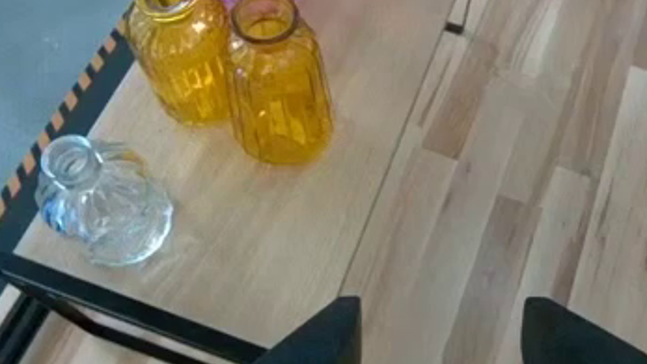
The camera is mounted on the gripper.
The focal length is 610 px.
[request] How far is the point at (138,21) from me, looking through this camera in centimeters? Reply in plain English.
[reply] Relative to the camera, the point at (138,21) sits at a depth of 36 centimetres.
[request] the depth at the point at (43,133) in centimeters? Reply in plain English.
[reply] Seen from the camera, the point at (43,133) lies at a depth of 160 centimetres.
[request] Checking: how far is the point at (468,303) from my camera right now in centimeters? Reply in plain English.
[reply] The scene depth at the point at (468,303) is 50 centimetres.
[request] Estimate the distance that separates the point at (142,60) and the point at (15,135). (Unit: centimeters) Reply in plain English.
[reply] distance from the point at (142,60) to the point at (15,135) is roughly 138 centimetres
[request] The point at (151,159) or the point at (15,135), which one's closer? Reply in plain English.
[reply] Of the point at (15,135) and the point at (151,159), the one in front from the camera's view is the point at (151,159).
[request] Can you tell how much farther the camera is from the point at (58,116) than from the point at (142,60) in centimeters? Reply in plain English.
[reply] From the camera, the point at (58,116) is more distant than the point at (142,60) by 123 centimetres.
